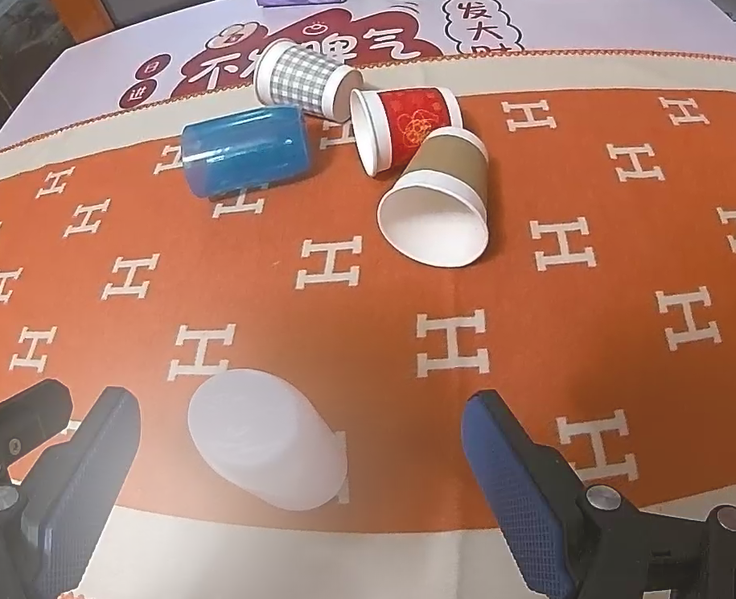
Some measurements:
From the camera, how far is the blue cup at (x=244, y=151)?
38.6cm
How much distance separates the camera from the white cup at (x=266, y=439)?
20.9cm
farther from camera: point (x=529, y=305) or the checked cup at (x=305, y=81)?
the checked cup at (x=305, y=81)
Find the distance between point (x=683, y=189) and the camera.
35.7cm
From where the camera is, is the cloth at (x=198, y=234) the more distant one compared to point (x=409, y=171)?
yes
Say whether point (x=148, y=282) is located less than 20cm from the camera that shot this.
no
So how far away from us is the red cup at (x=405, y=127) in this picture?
36.4cm
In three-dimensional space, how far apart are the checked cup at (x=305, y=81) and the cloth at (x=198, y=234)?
17.1cm
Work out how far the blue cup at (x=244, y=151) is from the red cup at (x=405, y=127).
13.3cm
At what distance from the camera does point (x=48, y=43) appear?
83.8cm
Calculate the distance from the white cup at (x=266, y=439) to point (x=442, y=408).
12.8cm
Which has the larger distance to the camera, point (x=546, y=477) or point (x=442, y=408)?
point (x=442, y=408)
